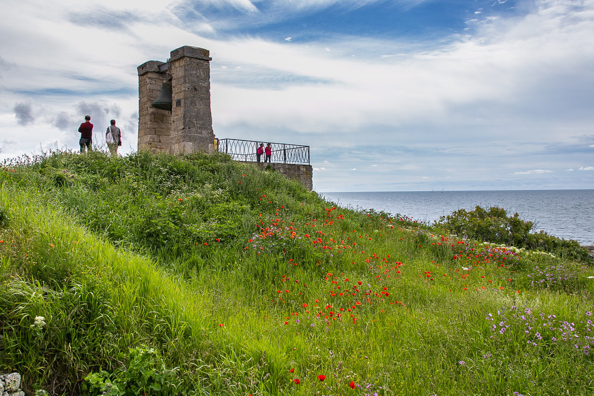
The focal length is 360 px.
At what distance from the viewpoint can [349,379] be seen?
335 cm

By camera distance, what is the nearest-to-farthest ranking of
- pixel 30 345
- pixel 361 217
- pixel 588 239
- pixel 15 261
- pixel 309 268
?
pixel 30 345 < pixel 15 261 < pixel 309 268 < pixel 361 217 < pixel 588 239

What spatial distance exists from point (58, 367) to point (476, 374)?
12.2 feet

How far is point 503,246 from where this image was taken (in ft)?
30.6

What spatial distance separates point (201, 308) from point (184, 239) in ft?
9.21

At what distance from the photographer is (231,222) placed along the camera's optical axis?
25.8 ft

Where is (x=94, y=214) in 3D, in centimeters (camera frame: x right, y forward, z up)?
(-372, 655, -29)

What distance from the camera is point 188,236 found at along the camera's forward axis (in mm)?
6895

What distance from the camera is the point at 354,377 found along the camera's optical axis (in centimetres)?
333

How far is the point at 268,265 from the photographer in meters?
6.27

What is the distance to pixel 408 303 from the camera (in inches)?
204

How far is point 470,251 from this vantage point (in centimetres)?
892

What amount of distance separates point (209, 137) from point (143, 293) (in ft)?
32.7

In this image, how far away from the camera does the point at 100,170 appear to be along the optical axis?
9352mm

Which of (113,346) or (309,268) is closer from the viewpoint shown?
(113,346)

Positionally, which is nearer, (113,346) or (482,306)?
(113,346)

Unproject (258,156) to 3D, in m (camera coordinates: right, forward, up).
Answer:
(-2.07, 19.00, 2.20)

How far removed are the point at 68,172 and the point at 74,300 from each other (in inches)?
249

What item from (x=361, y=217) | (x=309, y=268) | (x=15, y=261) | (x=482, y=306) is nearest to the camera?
(x=15, y=261)

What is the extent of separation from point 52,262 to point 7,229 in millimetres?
1184

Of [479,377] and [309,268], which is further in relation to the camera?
[309,268]

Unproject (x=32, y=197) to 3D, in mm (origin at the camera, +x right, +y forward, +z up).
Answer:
(-4489, 6059, 13)

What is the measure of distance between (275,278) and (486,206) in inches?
464
